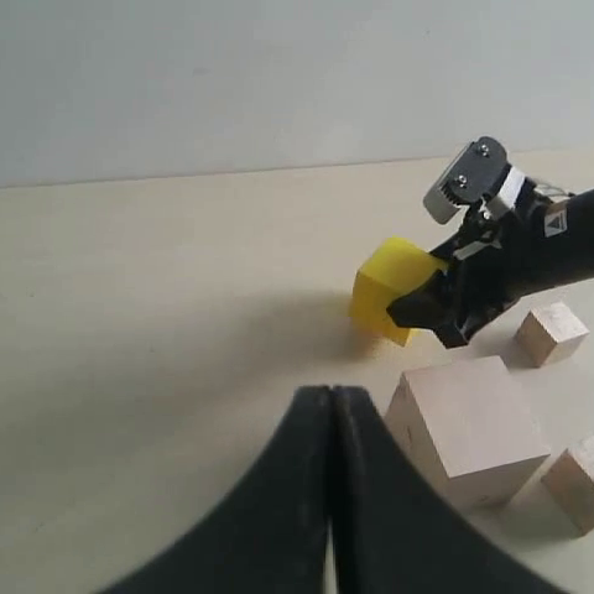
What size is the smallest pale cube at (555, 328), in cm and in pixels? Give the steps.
True size ~ 5.3 cm
Edge pixels: (528, 352), (573, 313)
Apparent size = sqrt((573 - 528)**2 + (352 - 313)**2) = 60 px
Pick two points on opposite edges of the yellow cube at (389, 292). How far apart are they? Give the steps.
True size ~ 8.7 cm
Edge pixels: (370, 331), (413, 245)
Apparent size = sqrt((413 - 370)**2 + (331 - 245)**2) = 96 px
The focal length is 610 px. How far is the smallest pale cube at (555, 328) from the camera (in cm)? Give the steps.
Depth = focal length * true size / apparent size = 610 * 5.3 / 60 = 53.9 cm
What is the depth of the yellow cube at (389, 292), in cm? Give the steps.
Depth = focal length * true size / apparent size = 610 * 8.7 / 96 = 55.3 cm
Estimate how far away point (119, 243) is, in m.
0.59
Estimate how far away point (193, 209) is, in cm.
63.4
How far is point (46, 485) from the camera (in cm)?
42.1
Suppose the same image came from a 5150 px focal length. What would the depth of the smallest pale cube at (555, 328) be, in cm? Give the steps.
Depth = focal length * true size / apparent size = 5150 * 5.3 / 60 = 454.9 cm
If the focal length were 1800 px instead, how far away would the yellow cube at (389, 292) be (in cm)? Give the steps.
Depth = focal length * true size / apparent size = 1800 * 8.7 / 96 = 163.1 cm
